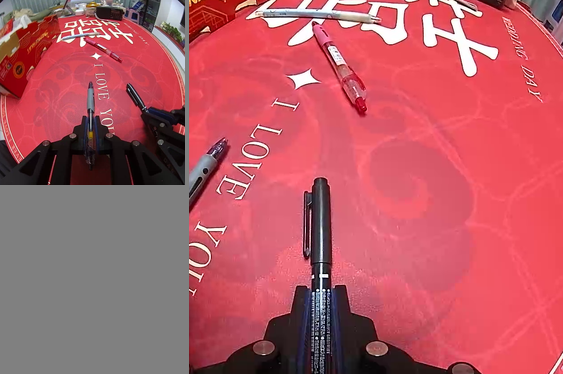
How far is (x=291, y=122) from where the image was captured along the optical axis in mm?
172

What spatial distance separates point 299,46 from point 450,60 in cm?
14.1

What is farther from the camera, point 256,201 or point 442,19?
point 442,19

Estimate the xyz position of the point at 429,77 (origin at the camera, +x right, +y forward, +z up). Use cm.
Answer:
(4.8, 22.1, 9.3)

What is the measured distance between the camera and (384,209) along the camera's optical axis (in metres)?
0.150

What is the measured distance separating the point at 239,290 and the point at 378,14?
12.34 inches

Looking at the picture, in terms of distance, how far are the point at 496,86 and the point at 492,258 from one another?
6.78 inches

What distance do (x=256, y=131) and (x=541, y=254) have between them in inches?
7.93

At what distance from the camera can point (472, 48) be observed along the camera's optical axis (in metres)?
0.272

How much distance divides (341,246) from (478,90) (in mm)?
185

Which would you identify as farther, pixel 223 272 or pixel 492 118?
pixel 492 118

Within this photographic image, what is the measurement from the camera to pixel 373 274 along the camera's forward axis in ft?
0.429

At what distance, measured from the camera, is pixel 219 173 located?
0.476 feet

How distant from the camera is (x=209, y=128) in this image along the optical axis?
0.162m

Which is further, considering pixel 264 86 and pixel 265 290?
pixel 264 86

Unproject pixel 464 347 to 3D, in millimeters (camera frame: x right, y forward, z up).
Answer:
(49, 119, -78)

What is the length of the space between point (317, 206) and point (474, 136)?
0.414 feet

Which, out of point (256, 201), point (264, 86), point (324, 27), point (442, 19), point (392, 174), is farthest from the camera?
point (442, 19)

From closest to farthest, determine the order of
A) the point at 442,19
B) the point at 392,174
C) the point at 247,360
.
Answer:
1. the point at 247,360
2. the point at 392,174
3. the point at 442,19

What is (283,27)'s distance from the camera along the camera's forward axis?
242 mm

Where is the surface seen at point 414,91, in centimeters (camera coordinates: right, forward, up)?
(3.2, 20.7, 7.5)

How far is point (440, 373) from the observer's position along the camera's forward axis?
0.232 ft

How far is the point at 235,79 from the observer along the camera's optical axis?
0.191m
